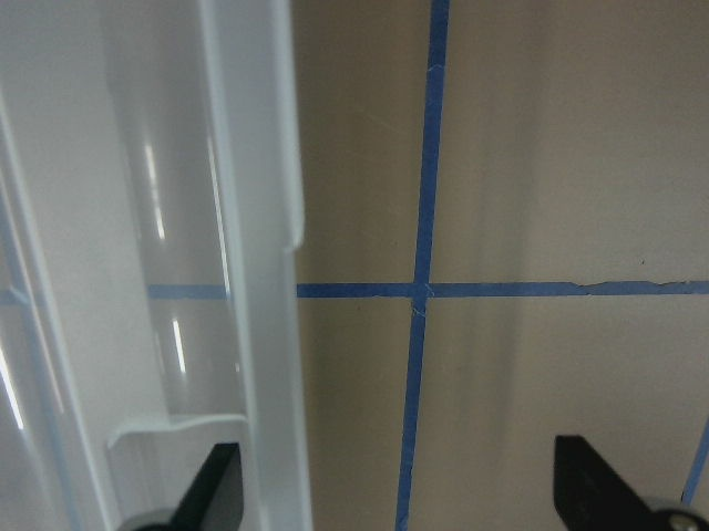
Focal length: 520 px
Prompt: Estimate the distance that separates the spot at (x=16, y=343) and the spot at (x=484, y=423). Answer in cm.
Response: approx. 32.2 cm

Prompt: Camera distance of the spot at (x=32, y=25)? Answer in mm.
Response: approx. 263 mm

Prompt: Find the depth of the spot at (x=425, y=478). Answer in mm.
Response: approx. 394 mm

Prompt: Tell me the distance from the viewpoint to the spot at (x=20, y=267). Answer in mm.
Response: approx. 308 mm

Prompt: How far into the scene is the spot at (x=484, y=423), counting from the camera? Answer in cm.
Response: approx. 38.0 cm

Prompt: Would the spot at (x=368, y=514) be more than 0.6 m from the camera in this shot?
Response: no

